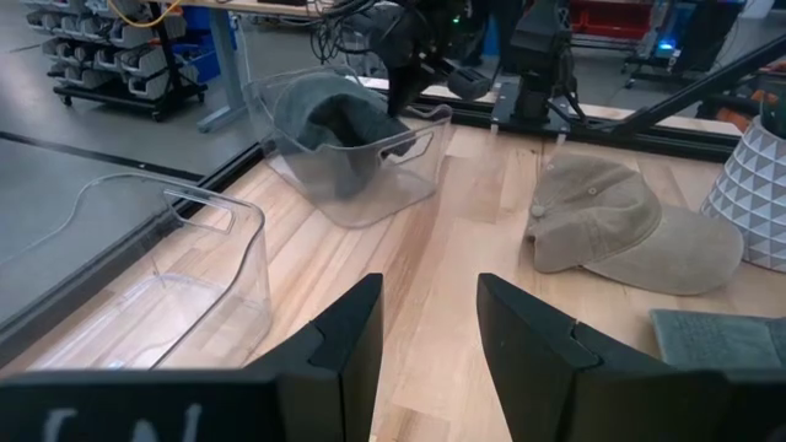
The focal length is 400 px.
the way the stitched brim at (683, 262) has to move sideways to be horizontally centred in the shot: left.
The position of the white patterned pot at (746, 200), relative to the beige hat at (602, 226) in the camera's left/right, up/down and forward/back directions, is 16.2 centimetres right, 2.6 centimetres up and 2.5 centimetres forward.
